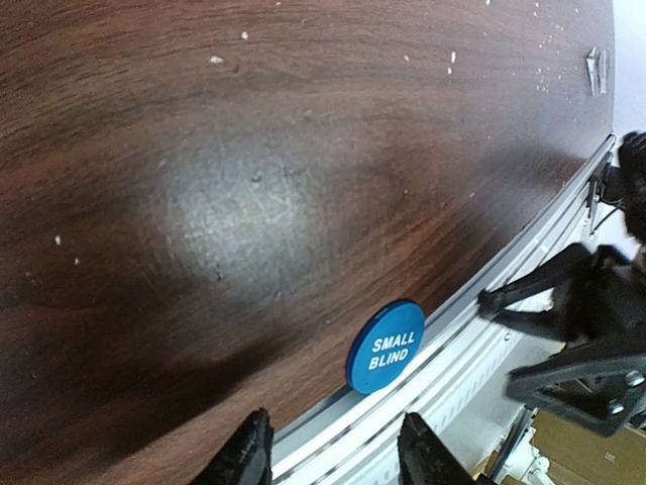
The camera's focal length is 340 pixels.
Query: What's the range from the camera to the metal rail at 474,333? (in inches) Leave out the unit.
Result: 8.9
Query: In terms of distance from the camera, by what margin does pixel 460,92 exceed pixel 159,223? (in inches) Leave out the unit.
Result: 2.3
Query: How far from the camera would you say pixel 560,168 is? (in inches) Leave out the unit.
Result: 10.6
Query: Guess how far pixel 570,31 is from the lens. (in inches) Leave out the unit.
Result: 8.6
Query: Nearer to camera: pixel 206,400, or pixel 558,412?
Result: pixel 206,400
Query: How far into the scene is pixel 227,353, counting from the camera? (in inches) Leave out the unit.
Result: 3.9
